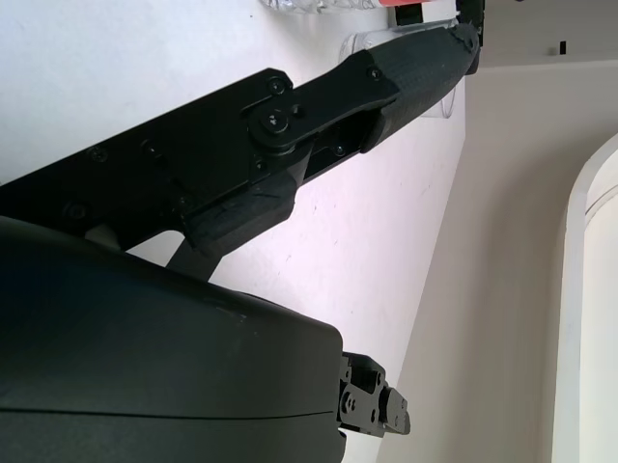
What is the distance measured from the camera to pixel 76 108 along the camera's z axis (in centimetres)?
12.8

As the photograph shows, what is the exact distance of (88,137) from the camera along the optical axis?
0.435 feet

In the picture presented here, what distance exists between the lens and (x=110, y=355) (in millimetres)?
53

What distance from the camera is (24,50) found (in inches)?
4.45

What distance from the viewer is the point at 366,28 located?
0.992ft

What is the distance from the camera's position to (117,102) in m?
0.139

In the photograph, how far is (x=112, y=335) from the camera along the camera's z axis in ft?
0.175
